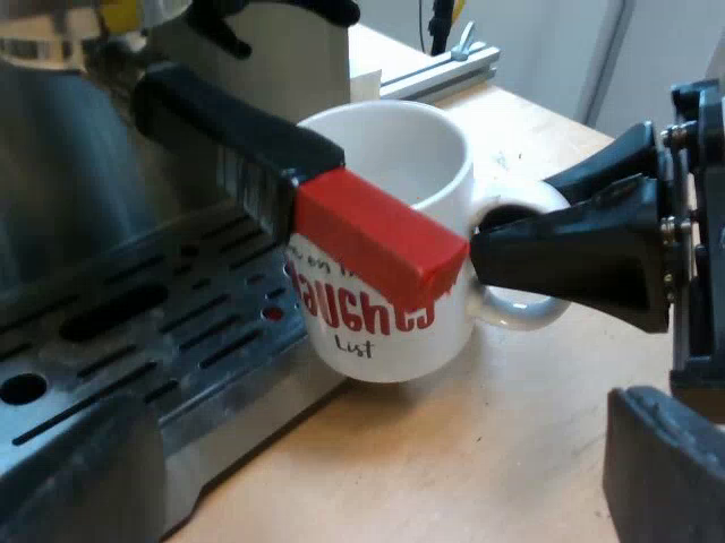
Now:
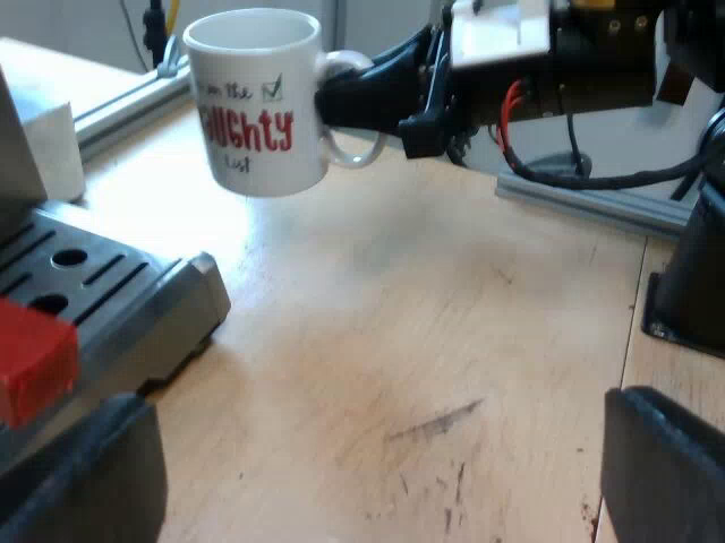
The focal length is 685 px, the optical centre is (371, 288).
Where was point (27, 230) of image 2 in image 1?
hidden
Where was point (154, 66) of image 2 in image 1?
[434, 51]
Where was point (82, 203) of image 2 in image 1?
hidden
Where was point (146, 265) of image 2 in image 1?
hidden
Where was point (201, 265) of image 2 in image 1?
hidden
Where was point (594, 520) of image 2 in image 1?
out of view
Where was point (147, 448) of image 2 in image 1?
on the gripper
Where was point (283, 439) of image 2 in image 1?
[523, 413]
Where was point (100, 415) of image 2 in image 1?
on the gripper
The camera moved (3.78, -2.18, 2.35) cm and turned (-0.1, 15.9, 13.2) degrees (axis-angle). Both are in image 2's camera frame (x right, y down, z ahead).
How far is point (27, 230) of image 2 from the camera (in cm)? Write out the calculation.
In image 1: hidden, so can't triangulate
Depth ≈ 40.4 cm
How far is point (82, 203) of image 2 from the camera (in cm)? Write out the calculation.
In image 1: hidden, so can't triangulate
Depth ≈ 53.5 cm
